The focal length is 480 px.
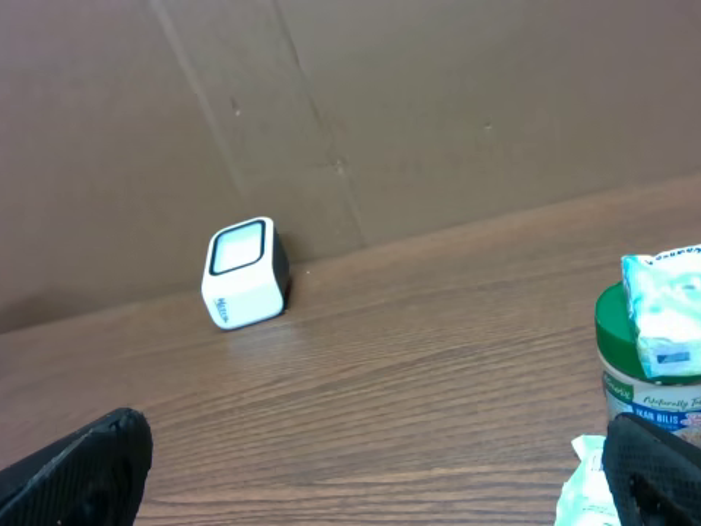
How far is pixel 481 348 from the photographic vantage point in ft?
1.265

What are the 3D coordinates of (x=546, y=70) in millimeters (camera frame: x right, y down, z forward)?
(217, -212, 507)

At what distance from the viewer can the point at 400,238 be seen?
2.100 ft

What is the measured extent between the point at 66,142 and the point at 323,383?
0.533m

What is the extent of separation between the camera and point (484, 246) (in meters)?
0.536

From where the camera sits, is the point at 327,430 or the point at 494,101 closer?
the point at 327,430

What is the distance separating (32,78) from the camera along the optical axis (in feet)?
2.113

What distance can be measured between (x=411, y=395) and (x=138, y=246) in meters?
0.547

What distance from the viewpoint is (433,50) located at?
52.2 centimetres

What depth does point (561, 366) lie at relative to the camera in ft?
1.103

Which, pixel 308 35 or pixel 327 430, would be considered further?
pixel 308 35

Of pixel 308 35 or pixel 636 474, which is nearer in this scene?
pixel 636 474

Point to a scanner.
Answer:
(244, 273)

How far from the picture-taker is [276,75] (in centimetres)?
57.3

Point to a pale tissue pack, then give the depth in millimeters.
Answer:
[700, 309], 190 millimeters

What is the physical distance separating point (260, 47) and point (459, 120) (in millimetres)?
249

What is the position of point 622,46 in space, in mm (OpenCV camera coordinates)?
(289, -230, 480)

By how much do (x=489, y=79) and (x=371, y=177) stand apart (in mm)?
183

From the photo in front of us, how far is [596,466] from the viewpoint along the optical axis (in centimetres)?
24.4
